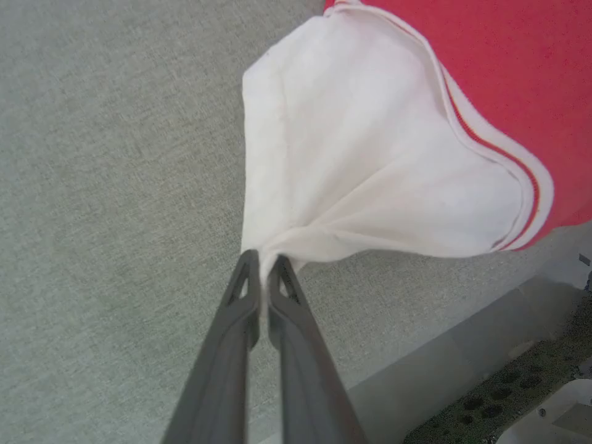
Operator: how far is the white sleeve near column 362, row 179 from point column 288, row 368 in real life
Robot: Approximately 3.8 in
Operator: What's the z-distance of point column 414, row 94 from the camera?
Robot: Approximately 5.9 in
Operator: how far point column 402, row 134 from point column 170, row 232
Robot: Approximately 4.7 in
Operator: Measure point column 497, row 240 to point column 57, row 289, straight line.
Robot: Approximately 8.1 in
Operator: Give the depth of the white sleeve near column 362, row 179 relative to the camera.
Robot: Approximately 5.5 in
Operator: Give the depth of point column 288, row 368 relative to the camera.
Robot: Approximately 2.5 in
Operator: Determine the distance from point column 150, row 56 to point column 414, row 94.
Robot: Approximately 5.3 in
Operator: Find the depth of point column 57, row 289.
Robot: Approximately 5.2 in
